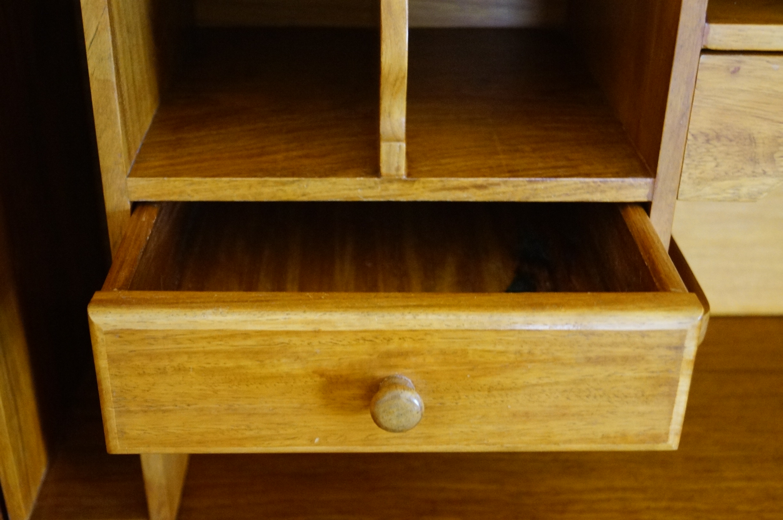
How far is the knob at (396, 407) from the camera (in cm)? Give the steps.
Opposite edges: (396, 374), (396, 432)
True span ≈ 3.2 cm
Apparent span = 432 − 374 = 58 px
Focal length ≈ 980 px
Depth = focal length × true span ÷ apparent span = 980 × 3.2 ÷ 58 = 54.1 cm
